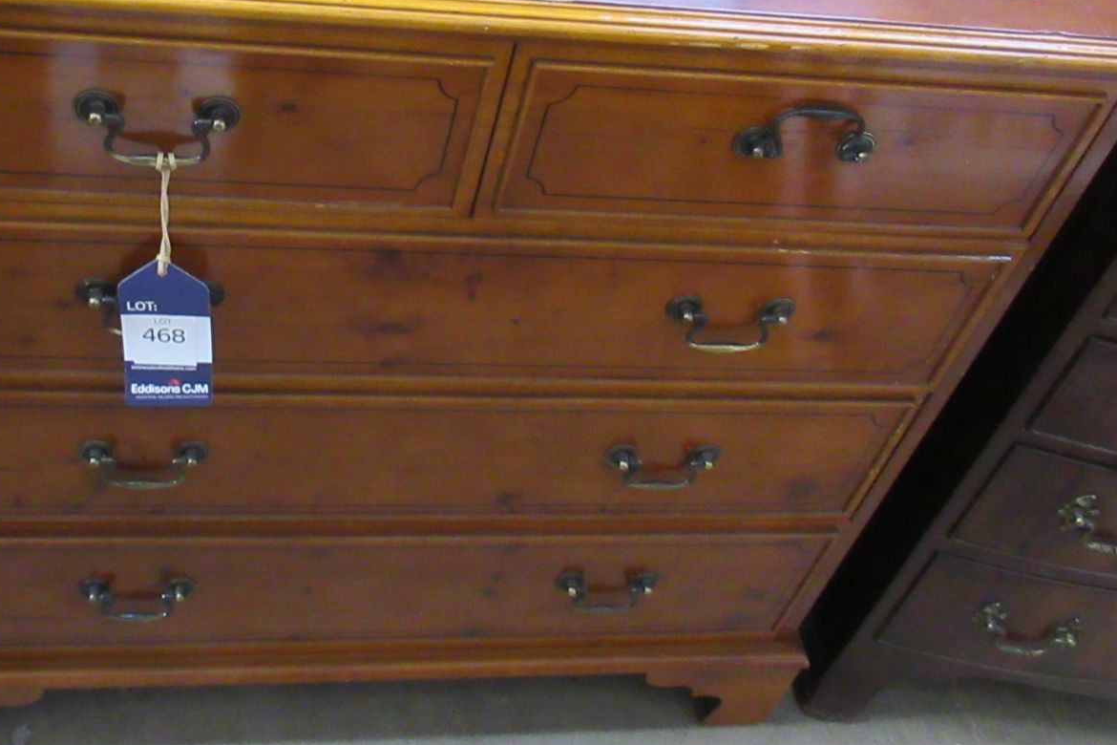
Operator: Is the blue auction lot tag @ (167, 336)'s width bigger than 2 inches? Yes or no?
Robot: yes
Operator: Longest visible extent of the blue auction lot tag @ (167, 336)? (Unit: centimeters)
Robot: 10.0
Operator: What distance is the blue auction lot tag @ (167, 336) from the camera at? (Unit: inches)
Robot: 44.5
